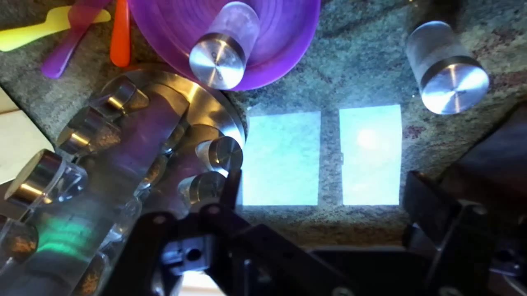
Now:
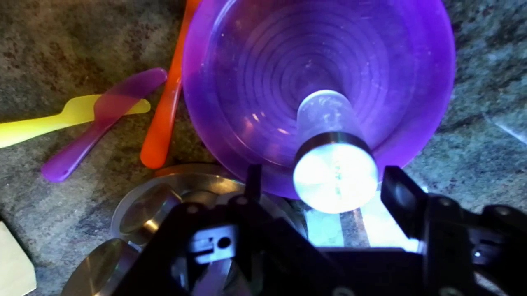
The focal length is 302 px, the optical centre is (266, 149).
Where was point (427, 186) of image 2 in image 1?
[325, 80]
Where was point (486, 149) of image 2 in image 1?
[363, 50]
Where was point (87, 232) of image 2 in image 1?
hidden
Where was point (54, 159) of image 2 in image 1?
[49, 60]
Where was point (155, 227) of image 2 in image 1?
[115, 103]
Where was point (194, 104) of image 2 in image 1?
[139, 13]
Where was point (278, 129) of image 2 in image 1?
hidden
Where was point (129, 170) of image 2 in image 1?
[105, 69]
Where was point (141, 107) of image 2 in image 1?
[103, 16]
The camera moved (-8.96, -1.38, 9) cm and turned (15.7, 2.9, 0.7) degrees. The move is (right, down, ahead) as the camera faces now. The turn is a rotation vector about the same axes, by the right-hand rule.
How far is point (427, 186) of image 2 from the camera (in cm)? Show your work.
Match in image 1: (325, 80)
Lens distortion: small
With the camera's turn undone = (325, 80) rotated by (-15.7, -2.9, -0.7) degrees = (308, 164)
Shift in x = 308 - 427 = -119 px
Pixels from centre = 308 - 266 = 42 px
Depth = (focal length * move right - pixels from centre * move ahead) / shift = (302 * (-8.96) - 42 * 9) / (-119) = (-2705.92 - 378) / (-119) = -3083.92 / (-119) = 25.9 cm
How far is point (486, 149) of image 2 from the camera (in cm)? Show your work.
Match in image 1: (363, 50)
Lens distortion: small
With the camera's turn undone = (363, 50) rotated by (-15.7, -2.9, -0.7) degrees = (341, 136)
Shift in x = 341 - 486 = -145 px
Pixels from centre = 341 - 266 = 75 px
Depth = (focal length * move right - pixels from centre * move ahead) / shift = (302 * (-8.96) - 75 * 9) / (-145) = (-2705.92 - 675) / (-145) = -3380.92 / (-145) = 23.3 cm
